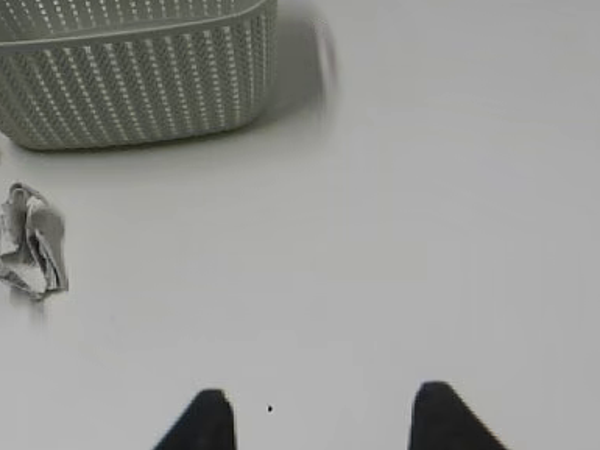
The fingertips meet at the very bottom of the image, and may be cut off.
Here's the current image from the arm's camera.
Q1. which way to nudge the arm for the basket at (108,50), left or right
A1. Left.

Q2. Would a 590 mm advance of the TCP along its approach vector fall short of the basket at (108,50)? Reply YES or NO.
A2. NO.

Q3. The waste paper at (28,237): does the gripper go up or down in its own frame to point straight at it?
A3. Down.

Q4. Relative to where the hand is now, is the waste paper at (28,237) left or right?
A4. Left.

